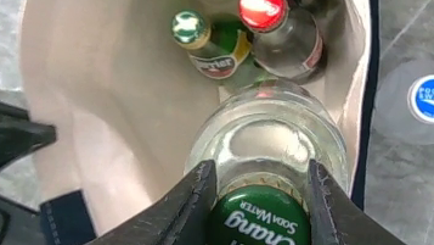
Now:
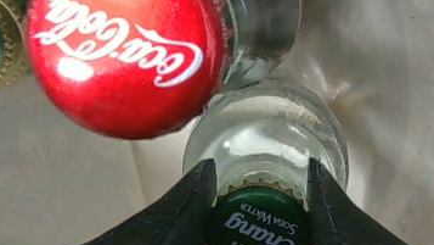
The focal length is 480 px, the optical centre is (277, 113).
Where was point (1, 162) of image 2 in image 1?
[157, 116]
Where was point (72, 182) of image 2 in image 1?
[185, 142]
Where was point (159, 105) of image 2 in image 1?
[267, 18]
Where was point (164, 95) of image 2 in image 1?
[268, 16]
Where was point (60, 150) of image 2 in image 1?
[182, 123]
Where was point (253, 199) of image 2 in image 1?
on the gripper
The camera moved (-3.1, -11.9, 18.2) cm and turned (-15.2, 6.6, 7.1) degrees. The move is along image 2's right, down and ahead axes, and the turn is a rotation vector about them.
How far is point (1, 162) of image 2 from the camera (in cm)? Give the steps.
Same point in image 1: (157, 116)
Lens distortion: small
With the camera's turn undone = (157, 116) rotated by (15.2, -6.6, -7.1) degrees = (84, 3)
Shift in y = 3 - 162 = -159 px
Pixels from centre = 3 - 113 = -110 px
Depth = (focal length * move down - pixels from centre * move ahead) / shift = (480 * (-11.9) - (-110) * 18.2) / (-159) = (-5712 - (-2002)) / (-159) = -3710 / (-159) = 23.3 cm
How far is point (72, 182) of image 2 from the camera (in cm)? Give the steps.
Same point in image 1: (185, 142)
Lens distortion: small
With the camera's turn undone = (185, 142) rotated by (15.2, -6.6, -7.1) degrees = (120, 28)
Shift in y = 28 - 182 = -154 px
Pixels from centre = 28 - 113 = -85 px
Depth = (focal length * move down - pixels from centre * move ahead) / shift = (480 * (-11.9) - (-85) * 18.2) / (-154) = (-5712 - (-1547)) / (-154) = -4165 / (-154) = 27.0 cm
